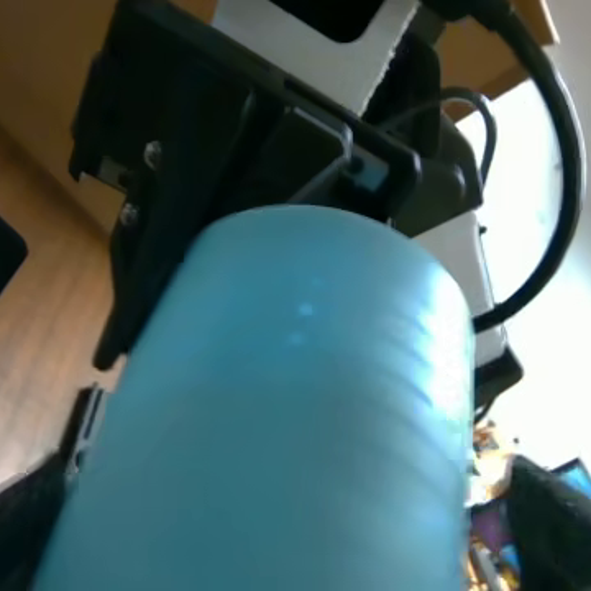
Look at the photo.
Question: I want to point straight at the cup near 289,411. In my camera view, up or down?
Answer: In the gripper's camera frame, the direction toward the cup near 289,411 is up.

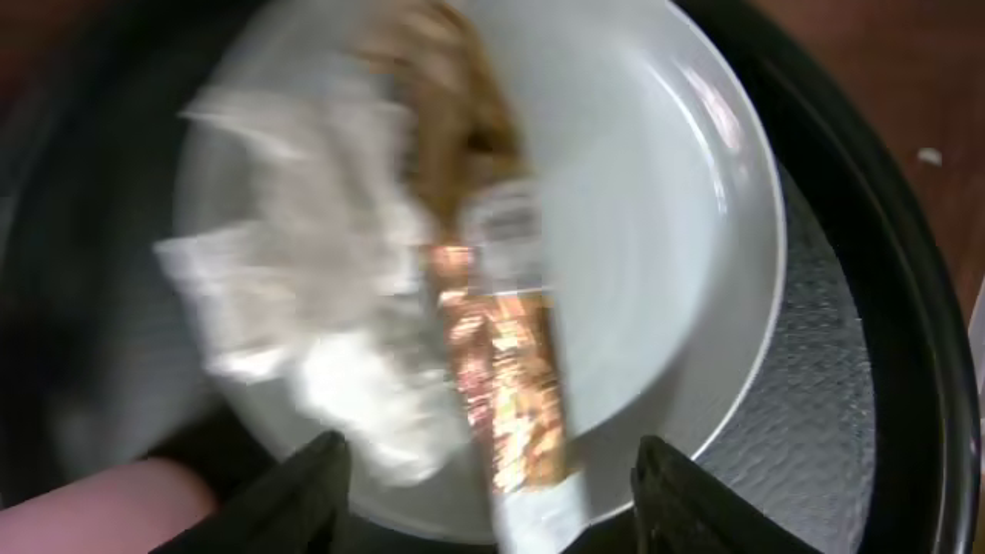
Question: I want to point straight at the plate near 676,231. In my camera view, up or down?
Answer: In the gripper's camera frame, the direction toward the plate near 676,231 is up.

